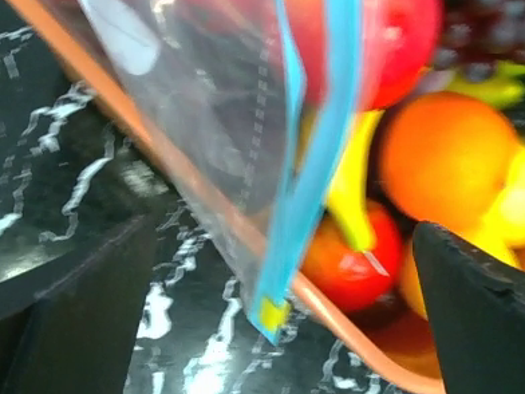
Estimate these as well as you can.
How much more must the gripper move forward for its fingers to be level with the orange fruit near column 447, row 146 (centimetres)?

10.3 cm

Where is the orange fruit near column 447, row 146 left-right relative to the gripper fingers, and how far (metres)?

right: 0.083 m

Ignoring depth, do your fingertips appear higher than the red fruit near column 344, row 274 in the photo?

yes

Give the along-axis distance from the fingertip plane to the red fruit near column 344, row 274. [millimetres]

60 mm

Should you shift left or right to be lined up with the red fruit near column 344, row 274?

right

